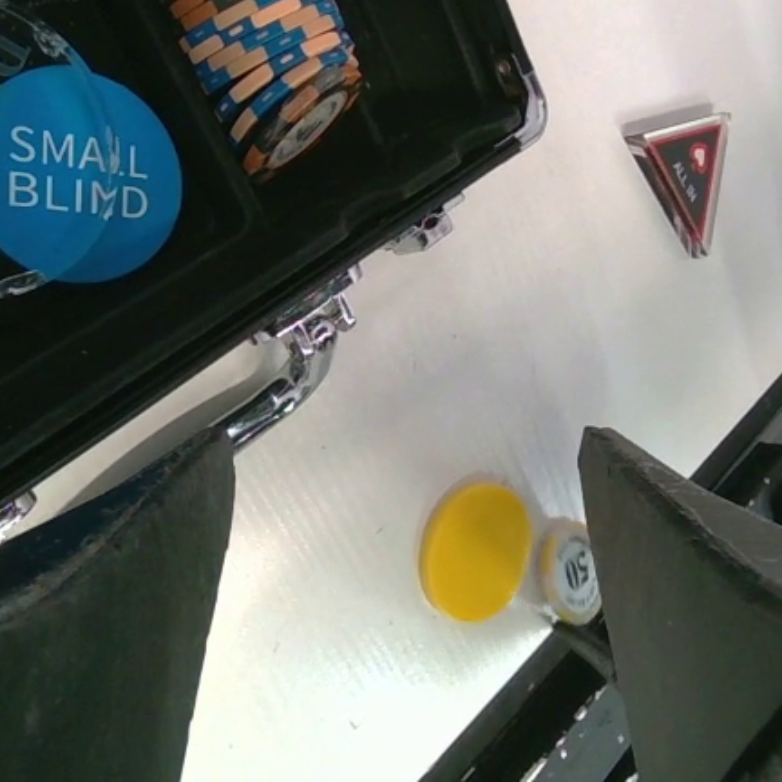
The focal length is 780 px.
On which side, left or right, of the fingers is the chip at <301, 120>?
Left.
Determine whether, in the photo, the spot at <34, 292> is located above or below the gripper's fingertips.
Above.
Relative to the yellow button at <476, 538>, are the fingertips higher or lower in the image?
Higher.
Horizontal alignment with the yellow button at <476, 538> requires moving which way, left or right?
Right.
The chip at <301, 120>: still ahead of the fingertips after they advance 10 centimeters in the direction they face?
No.
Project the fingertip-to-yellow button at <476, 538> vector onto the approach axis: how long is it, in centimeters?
4.4 centimeters.
